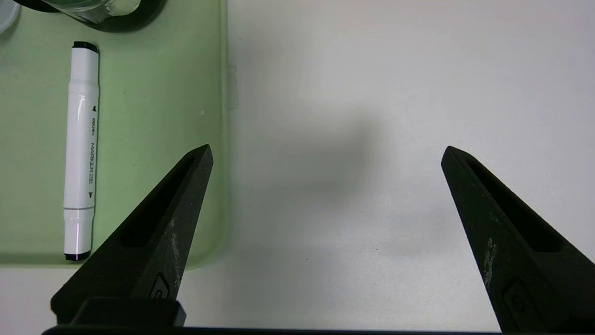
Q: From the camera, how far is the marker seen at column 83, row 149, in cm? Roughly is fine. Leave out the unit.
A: 21
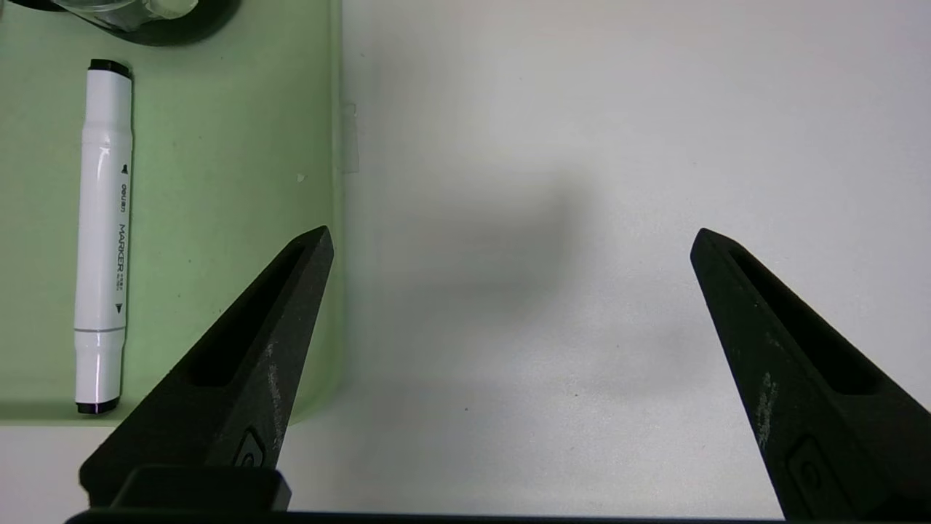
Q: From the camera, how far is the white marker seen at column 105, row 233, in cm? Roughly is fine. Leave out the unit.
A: 20
